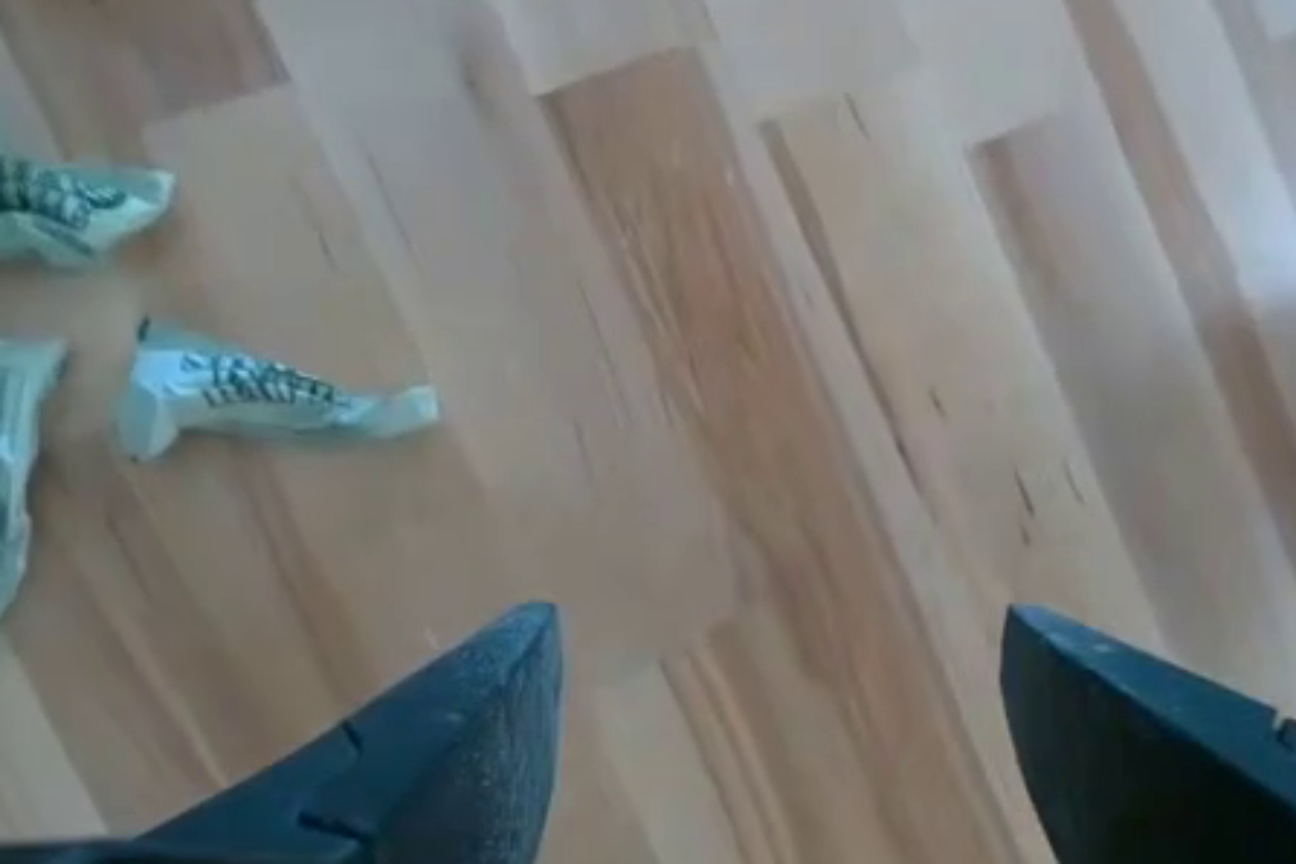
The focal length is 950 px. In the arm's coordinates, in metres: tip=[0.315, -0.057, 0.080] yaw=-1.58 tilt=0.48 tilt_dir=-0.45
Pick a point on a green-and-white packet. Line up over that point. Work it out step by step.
Green-and-white packet: pixel (210, 387)
Going straight down, the gripper lands at: (651, 596)
Error right in the image ≈ -0.082 m
Error up in the image ≈ 0.038 m
Image right, in the arm's axes = (cos(yaw), sin(yaw)) = (cos(-1.58), sin(-1.58)) = (-0.009, -1.000)
Image up, in the arm's axes = (-sin(yaw), cos(yaw)) = (1.000, -0.009)
Move = error right × image right + error up × image up = -0.082 × (-0.009, -1.000) + 0.038 × (1.000, -0.009) = (0.039, 0.082) m
Goal = tip + move = (0.315, -0.057) + (0.039, 0.082) = (0.354, 0.025) m
Length of the move = √(0.039² + 0.082²) = 0.091 m
Lined up before moving (within 0.02 m)? 0.091 ≥ 0.02, so no
